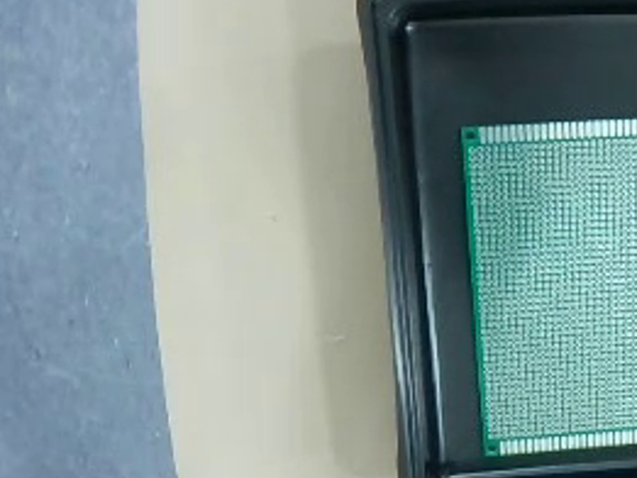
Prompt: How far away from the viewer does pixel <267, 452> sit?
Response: Roughly 32.2 centimetres from the viewpoint.

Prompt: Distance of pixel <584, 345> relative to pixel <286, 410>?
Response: Around 11.0 centimetres.

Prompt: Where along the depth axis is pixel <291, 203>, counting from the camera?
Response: 30.0 centimetres or so.

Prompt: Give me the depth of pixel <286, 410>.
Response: That's 31.7 centimetres.

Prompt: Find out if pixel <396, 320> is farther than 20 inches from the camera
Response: no

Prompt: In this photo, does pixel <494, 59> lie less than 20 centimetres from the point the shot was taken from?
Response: no

